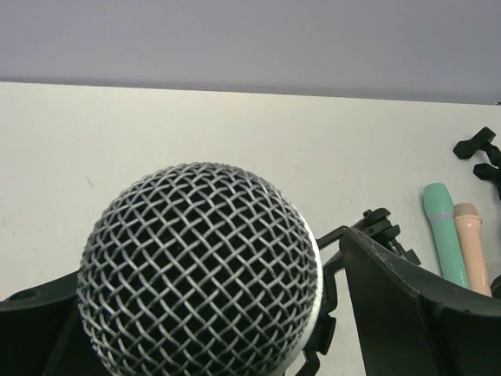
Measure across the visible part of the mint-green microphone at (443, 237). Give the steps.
Physical size ≈ 3.5 cm
Edge pixels: (435, 239), (457, 234)
Size in pixels = √((457 - 435)² + (239 - 234)²) = 23 px
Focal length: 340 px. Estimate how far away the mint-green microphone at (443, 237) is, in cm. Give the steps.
Depth = focal length · physical size / size in pixels = 340 · 3.5 / 23 = 51.7 cm
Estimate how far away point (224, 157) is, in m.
0.55
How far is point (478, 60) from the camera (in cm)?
70.9
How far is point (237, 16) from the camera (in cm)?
51.4
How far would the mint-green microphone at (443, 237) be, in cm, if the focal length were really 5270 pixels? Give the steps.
Depth = focal length · physical size / size in pixels = 5270 · 3.5 / 23 = 802.0 cm
